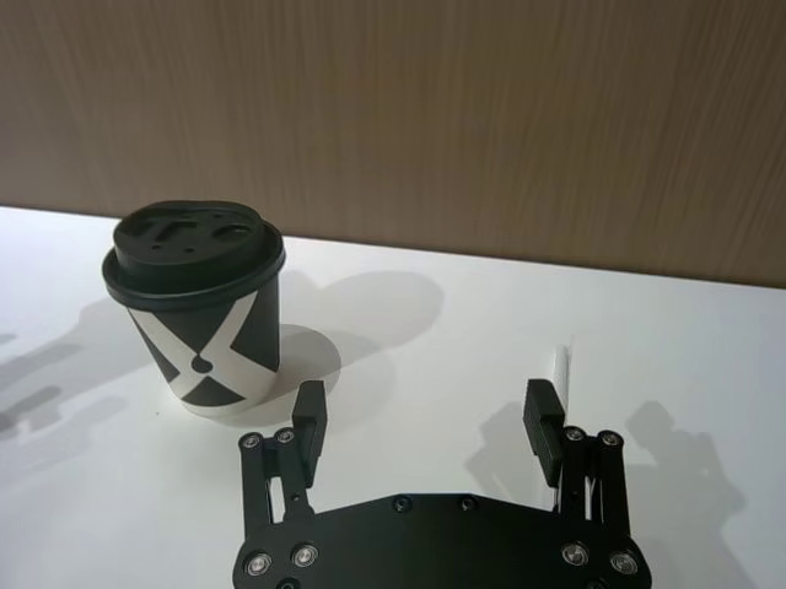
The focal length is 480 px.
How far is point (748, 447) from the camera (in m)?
0.27
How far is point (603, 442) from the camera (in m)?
0.14
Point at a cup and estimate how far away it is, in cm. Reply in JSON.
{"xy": [192, 266], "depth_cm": 21.9}
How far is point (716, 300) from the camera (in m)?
0.39
